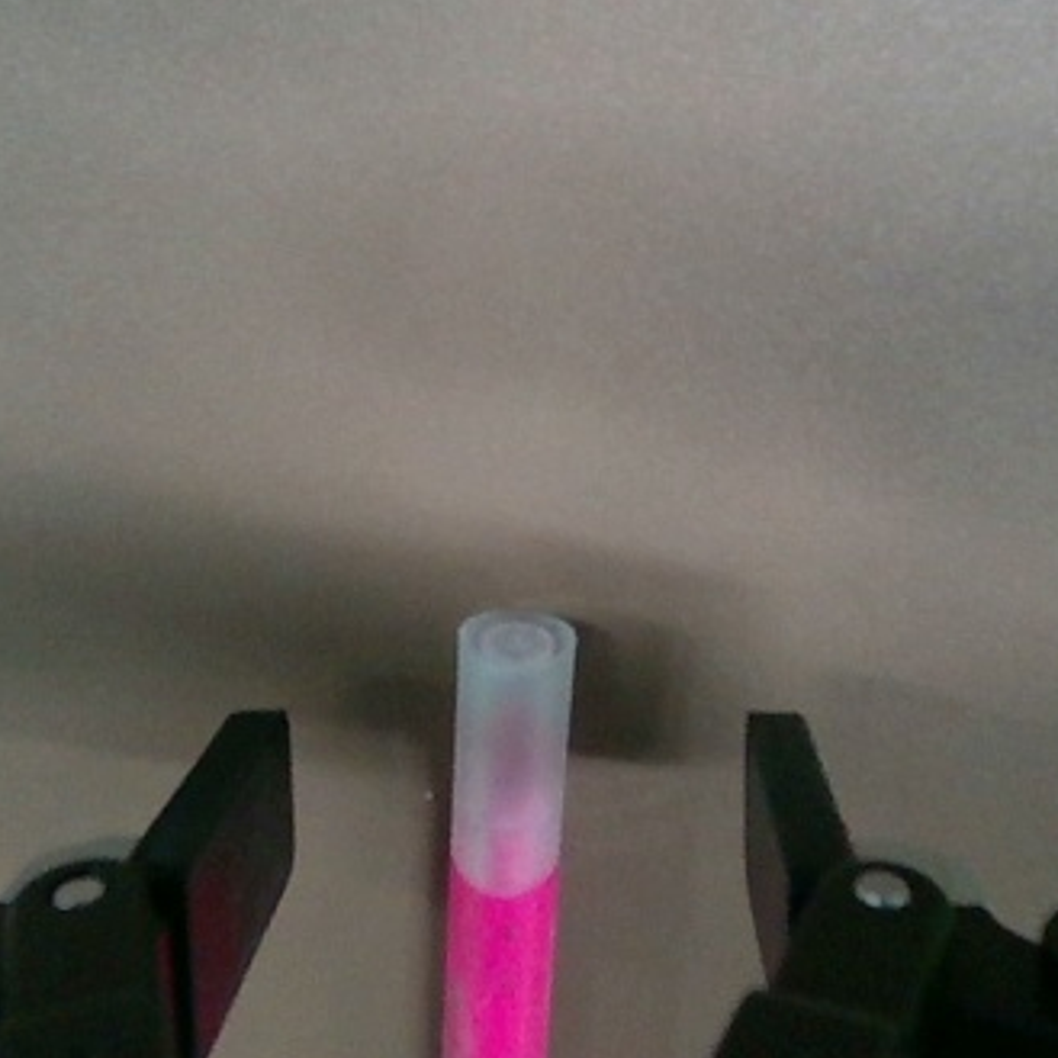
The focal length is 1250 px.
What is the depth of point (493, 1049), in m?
0.183
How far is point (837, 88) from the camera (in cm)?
14.8
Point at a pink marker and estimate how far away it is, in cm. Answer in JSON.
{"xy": [509, 889], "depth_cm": 17.3}
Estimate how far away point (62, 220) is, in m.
0.152
